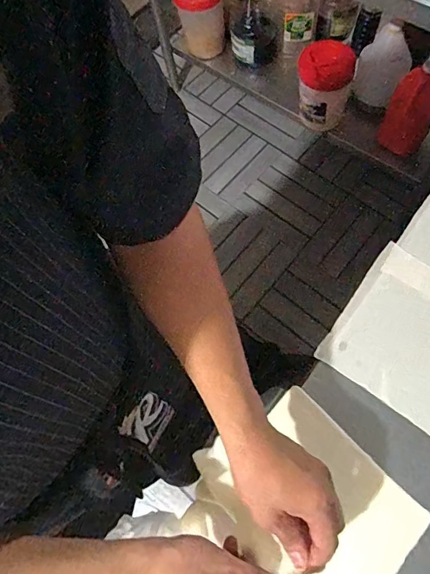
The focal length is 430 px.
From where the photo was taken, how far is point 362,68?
1.235 metres

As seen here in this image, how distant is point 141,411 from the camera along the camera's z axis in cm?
51.4

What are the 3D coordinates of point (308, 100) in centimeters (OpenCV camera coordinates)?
(28.8, -57.2, 123.7)

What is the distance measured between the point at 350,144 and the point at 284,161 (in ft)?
0.891

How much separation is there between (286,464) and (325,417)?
16.9 centimetres

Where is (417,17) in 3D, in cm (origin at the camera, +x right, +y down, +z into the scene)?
(43.0, -57.3, 81.9)

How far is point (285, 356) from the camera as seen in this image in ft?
1.949

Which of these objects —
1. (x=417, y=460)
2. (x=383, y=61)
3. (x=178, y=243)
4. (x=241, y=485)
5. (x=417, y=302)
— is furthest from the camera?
(x=383, y=61)

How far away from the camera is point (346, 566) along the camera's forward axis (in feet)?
1.695

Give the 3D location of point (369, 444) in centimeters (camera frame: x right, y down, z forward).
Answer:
(19.1, 18.9, 54.7)

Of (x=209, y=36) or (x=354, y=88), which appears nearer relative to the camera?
(x=354, y=88)

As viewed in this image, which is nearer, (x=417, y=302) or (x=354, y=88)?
(x=417, y=302)

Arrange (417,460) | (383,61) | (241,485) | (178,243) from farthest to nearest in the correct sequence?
(383,61) > (417,460) > (241,485) > (178,243)

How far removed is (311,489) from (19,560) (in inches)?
9.36

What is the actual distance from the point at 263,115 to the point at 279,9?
0.376 metres

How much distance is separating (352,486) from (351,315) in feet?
0.685

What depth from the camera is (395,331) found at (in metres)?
0.591

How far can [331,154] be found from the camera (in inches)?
56.35

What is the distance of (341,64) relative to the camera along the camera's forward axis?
1167mm

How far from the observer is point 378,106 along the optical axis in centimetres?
127.9

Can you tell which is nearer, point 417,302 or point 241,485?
point 241,485

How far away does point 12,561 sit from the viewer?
367 millimetres

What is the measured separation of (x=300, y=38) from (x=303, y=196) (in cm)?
55.3
